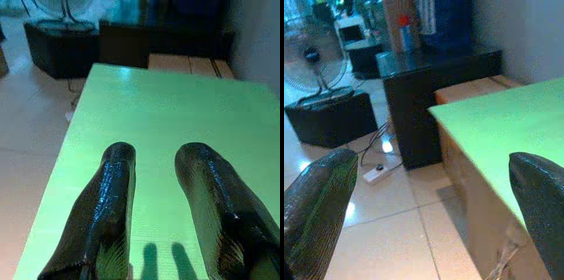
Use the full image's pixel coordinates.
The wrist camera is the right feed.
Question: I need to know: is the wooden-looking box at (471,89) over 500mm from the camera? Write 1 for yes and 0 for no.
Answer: 1

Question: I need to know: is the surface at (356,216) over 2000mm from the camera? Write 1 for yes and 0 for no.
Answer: 0

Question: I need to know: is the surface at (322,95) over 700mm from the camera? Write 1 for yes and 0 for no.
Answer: 1

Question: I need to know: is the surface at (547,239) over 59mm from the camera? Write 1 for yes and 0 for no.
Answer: 1

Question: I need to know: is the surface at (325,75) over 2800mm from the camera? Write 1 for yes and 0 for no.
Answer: 0

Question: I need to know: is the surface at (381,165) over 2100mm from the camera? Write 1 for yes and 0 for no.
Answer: 0

